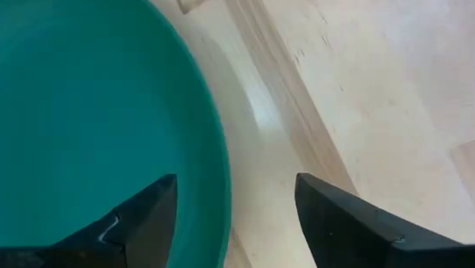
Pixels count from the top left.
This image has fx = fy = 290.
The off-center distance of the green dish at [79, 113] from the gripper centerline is 10.2 cm left.
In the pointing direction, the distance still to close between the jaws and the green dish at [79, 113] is 8.3 cm.
